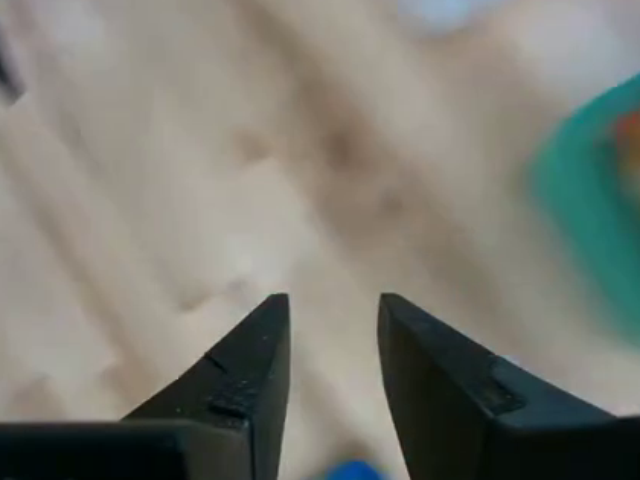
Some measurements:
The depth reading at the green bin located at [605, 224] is 0.248 metres.
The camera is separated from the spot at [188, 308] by 0.266 metres.
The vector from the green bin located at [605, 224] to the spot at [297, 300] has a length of 0.157 metres.
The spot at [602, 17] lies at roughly 0.250 metres from the camera.
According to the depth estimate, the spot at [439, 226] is 0.256 metres from the camera.
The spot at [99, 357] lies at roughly 0.270 metres from the camera.
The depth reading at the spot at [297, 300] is 0.261 metres.
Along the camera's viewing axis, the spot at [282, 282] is 0.262 metres out.
